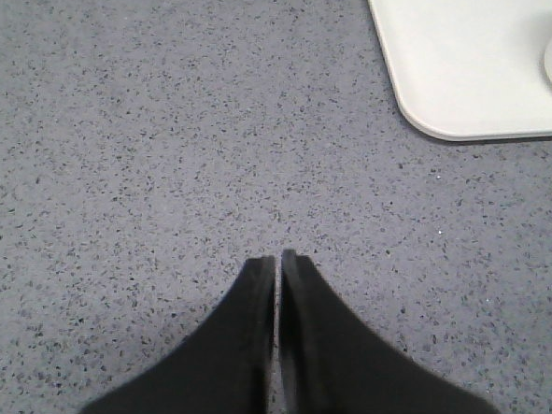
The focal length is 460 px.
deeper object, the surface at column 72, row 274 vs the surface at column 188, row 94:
The surface at column 188, row 94.
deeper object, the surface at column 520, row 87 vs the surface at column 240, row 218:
The surface at column 520, row 87.
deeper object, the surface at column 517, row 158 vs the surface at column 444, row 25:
The surface at column 444, row 25.
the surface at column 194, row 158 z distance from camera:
28.2 centimeters.
